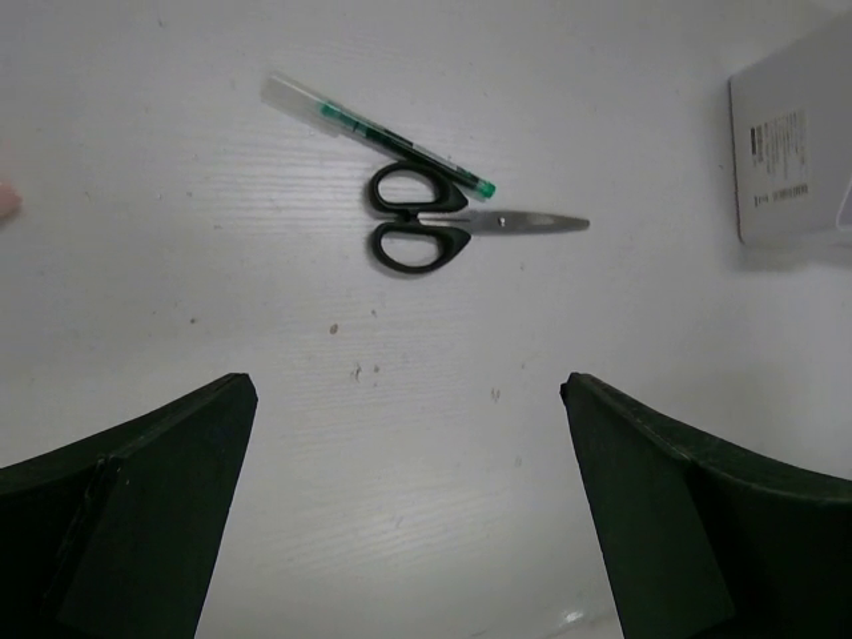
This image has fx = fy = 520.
Camera-to-containers at [799, 145] range, in centimetres?
37.3 cm
How much do the fingers need to go left or right to get in line with the containers at [799, 145], in centimetres?
right 27.5 cm
